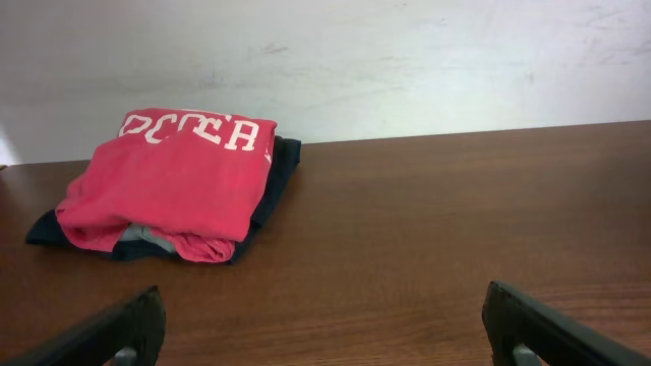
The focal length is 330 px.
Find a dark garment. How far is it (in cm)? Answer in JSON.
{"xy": [46, 235], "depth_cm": 38.7}
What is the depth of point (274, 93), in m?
0.576
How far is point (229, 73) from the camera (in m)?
0.555
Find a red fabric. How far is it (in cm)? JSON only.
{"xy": [173, 178], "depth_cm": 34.4}
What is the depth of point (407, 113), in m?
0.612
